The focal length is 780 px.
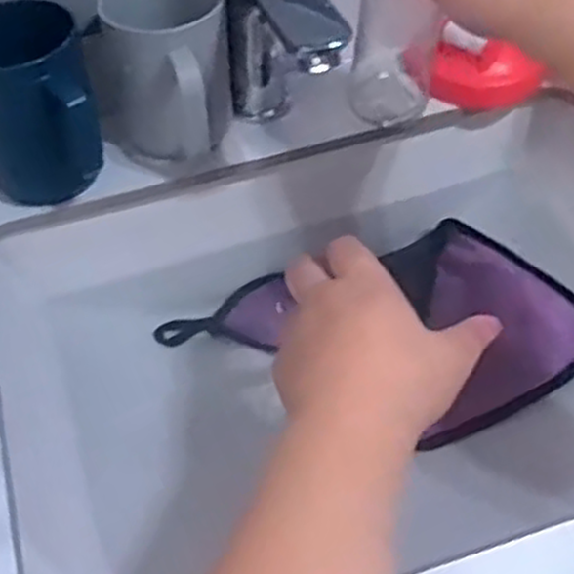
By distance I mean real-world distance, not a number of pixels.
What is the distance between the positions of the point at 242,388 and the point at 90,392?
0.358 ft

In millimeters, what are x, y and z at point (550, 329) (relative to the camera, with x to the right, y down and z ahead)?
(177, 29, 550)

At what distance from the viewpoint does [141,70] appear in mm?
505

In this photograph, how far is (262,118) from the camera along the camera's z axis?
58.3cm

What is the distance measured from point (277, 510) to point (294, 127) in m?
0.336

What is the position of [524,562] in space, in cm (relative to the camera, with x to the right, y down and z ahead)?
(10.5, 12.4, 36.3)

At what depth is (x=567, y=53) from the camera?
37.9 centimetres

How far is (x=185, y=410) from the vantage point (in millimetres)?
544

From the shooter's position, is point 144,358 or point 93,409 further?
point 144,358

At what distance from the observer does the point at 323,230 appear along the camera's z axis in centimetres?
61.4

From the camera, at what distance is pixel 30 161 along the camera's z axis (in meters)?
0.495

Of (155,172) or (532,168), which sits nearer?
(155,172)

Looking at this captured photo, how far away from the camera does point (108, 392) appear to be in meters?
0.532

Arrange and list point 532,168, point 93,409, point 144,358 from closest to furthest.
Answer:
point 93,409 → point 144,358 → point 532,168

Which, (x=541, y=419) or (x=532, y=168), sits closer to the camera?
(x=541, y=419)

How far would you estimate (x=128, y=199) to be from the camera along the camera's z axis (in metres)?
0.544

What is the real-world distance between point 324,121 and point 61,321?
0.242m

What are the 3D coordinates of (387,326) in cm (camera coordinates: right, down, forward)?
(4.9, 2.0, 39.6)

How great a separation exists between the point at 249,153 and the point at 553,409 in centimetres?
26.9

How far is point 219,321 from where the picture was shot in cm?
60.4

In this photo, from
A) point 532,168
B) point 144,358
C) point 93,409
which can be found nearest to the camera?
point 93,409

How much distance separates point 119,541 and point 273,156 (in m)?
0.277

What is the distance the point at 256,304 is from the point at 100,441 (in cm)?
17.4
